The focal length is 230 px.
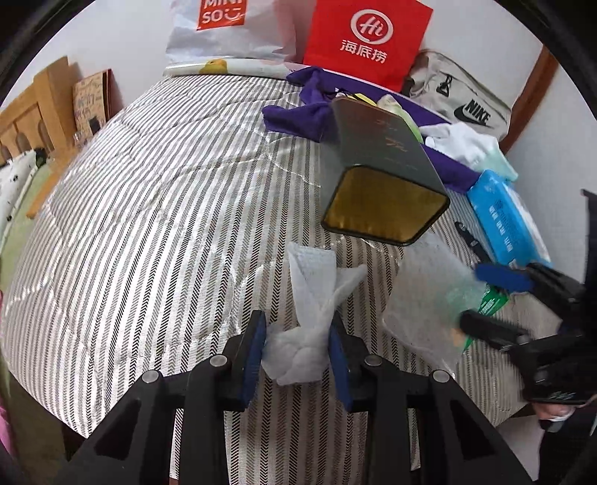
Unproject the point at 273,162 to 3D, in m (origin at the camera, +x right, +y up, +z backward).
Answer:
(-0.019, 0.088, -0.195)

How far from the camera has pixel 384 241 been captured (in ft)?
0.56

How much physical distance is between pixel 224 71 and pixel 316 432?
0.49 m

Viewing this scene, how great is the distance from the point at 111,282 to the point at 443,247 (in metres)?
0.27

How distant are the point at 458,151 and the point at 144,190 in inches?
14.88

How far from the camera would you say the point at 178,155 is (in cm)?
18.1

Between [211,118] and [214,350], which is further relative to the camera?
[211,118]

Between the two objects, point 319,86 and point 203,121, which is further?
point 319,86

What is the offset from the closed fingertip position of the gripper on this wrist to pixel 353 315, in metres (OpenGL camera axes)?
(0.037, -0.001, -0.008)

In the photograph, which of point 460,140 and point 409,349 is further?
point 460,140

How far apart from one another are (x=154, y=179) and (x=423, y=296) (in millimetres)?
240

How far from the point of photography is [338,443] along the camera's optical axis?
0.10 metres

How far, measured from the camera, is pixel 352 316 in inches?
5.43

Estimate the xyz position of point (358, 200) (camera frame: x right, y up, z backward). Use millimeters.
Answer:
(40, 37, -137)

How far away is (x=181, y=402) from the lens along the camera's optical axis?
63 millimetres

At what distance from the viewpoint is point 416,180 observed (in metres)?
0.12

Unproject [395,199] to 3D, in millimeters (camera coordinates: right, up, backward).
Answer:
(63, 38, -131)

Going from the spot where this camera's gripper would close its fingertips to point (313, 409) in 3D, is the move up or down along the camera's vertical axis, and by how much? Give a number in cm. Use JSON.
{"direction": "down", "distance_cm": 4.8}

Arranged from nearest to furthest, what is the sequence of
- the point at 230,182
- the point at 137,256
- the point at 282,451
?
1. the point at 282,451
2. the point at 137,256
3. the point at 230,182

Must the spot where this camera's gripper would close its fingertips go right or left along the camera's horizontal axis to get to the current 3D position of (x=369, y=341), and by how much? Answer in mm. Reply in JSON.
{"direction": "right", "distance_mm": 47}

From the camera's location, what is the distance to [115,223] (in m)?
0.14

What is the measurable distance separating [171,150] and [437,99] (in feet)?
1.74

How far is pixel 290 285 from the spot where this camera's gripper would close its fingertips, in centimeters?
2.1

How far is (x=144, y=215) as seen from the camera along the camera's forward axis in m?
0.14

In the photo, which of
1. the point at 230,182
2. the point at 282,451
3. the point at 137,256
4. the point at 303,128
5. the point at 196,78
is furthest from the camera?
the point at 196,78

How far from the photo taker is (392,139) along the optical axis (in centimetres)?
13.8

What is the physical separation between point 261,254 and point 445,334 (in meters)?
0.15
